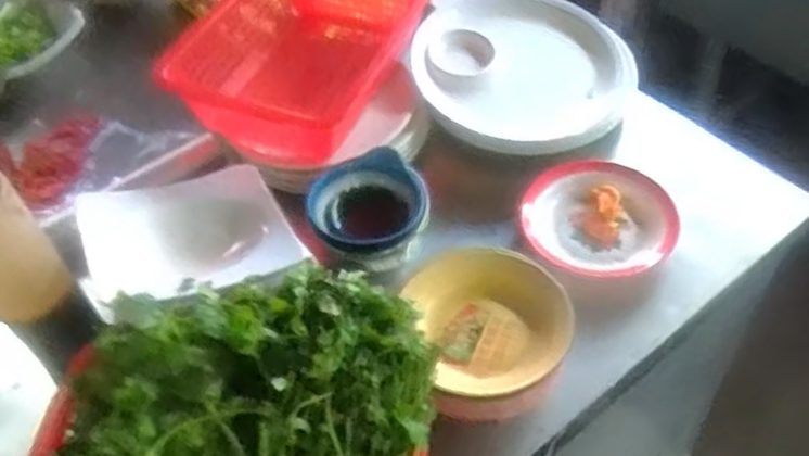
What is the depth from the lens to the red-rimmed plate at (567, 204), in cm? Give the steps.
Edge pixels: (518, 219), (679, 219)
True span across the view: about 16.3 cm
Span in the image = 679 - 518 = 161 px
Focal length: about 790 px
Depth = focal length * true span / span in the image = 790 * 16.3 / 161 = 80.0 cm
